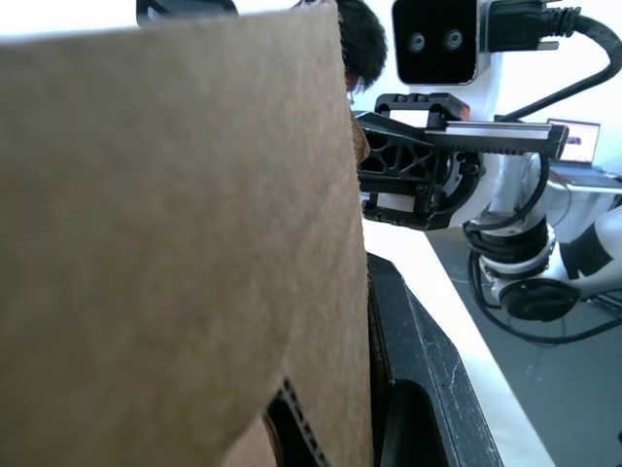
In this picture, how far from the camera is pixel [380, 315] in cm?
6.6 centimetres.
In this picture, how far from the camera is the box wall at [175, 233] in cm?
4.0 centimetres.
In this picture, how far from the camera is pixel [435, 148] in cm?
15.7 centimetres.
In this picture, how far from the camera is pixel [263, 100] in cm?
5.0 centimetres.
